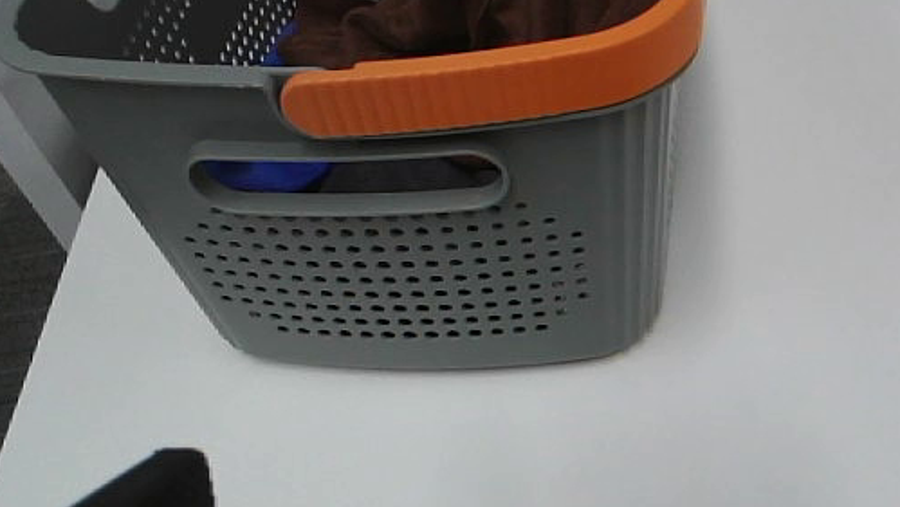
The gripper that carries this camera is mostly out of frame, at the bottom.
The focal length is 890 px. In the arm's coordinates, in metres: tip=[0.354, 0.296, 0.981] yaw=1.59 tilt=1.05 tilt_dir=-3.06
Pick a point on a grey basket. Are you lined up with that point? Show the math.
Grey basket: pixel (424, 264)
Where the gripper would land if lowered straight down: below the image
Error right in the image ≈ -0.069 m
Error up in the image ≈ 0.179 m
Image right, in the arm's axes = (cos(yaw), sin(yaw)) = (cos(1.59), sin(1.59)) = (-0.019, 1.000)
Image up, in the arm's axes = (-sin(yaw), cos(yaw)) = (-1.000, -0.019)
Move = error right × image right + error up × image up = -0.069 × (-0.019, 1.000) + 0.179 × (-1.000, -0.019) = (-0.178, -0.072) m
Target = tip + move = (0.354, 0.296) + (-0.178, -0.072) = (0.176, 0.224) m
Distance to move = √((-0.178)² + (-0.072)²) = 0.192 m
Lined up (within 0.02 m)? 0.192 ≥ 0.02, so no
